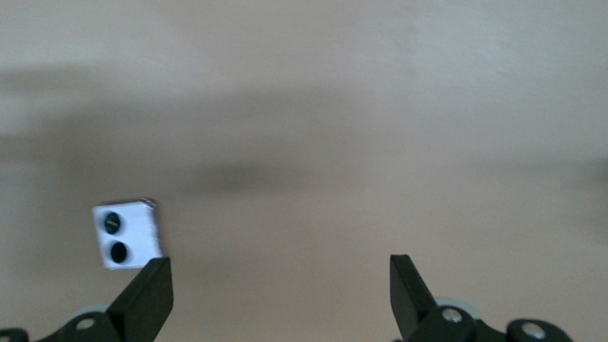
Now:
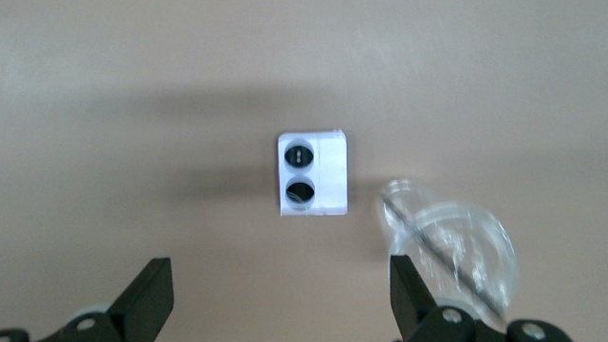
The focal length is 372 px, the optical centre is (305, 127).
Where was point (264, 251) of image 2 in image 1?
[512, 225]
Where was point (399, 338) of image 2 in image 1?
on the gripper
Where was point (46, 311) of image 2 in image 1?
[293, 276]
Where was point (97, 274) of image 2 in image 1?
[343, 243]
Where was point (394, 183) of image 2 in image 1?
out of view
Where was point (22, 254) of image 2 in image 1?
[275, 222]
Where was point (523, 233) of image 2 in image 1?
out of view
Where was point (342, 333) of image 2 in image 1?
[590, 312]
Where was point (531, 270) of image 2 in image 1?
out of view
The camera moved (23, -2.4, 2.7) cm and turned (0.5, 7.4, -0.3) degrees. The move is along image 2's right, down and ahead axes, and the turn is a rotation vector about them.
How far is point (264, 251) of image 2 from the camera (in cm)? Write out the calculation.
Same point in image 1: (512, 225)
Lens distortion: small
Corrected for the turn = (512, 225) rotated by (-0.5, -7.4, 0.3) degrees = (453, 223)
Shift in x = 453 - 264 = 189 px
Pixels from centre = 453 - 305 = 148 px
Depth = (focal length * move right - pixels from centre * move ahead) / shift = (372 * 23 - 148 * 2.7) / 189 = (8556 - 399.6) / 189 = 8156.4 / 189 = 43.2 cm
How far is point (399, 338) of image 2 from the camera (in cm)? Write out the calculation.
Same point in image 1: it moves with the camera, so can't triangulate
Estimated depth ~ 43.8 cm
